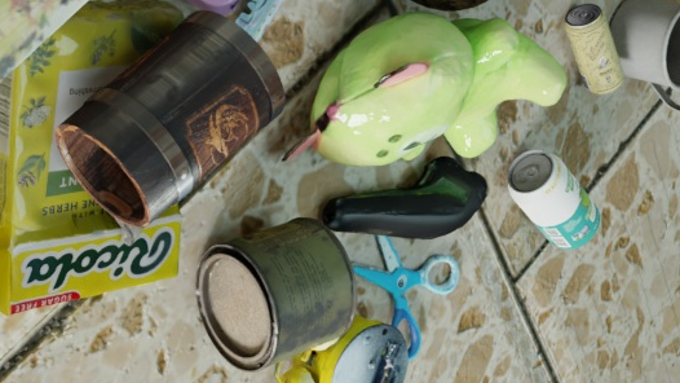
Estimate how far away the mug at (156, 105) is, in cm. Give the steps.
Edges: (83, 189), (259, 43)
Physical size across the line of sight ≈ 13.4 cm
Apparent size = √((259 − 83)² + (189 − 43)²) = 229 px
Focal length ≈ 1190 px
Distance = focal length × physical size ÷ apparent size = 1190 × 13.4 ÷ 229 = 69.6 cm
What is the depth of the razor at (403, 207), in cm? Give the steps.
Edges: (332, 230), (477, 172)
Physical size across the line of sight ≈ 12.4 cm
Apparent size = √((477 − 332)² + (230 − 172)²) = 156 px
Distance = focal length × physical size ÷ apparent size = 1190 × 12.4 ÷ 156 = 94.6 cm
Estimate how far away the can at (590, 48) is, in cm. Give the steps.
Edges: (580, 4), (606, 94)
Physical size across the line of sight ≈ 8.6 cm
Apparent size = √((606 − 580)² + (94 − 4)²) = 94 px
Distance = focal length × physical size ÷ apparent size = 1190 × 8.6 ÷ 94 = 108.9 cm
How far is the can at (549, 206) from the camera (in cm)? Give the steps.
Edges: (518, 156), (588, 243)
Physical size across the line of sight ≈ 10.0 cm
Apparent size = √((588 − 518)² + (243 − 156)²) = 112 px
Distance = focal length × physical size ÷ apparent size = 1190 × 10.0 ÷ 112 = 106.2 cm
